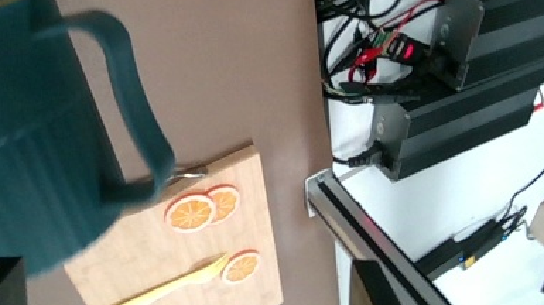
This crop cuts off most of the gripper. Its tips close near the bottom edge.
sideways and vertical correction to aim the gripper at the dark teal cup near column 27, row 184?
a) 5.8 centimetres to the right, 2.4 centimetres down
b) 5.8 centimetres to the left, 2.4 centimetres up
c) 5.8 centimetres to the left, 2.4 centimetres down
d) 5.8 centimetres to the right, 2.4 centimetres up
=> b
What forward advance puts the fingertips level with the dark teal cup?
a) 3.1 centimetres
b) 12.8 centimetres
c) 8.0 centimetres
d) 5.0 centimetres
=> a
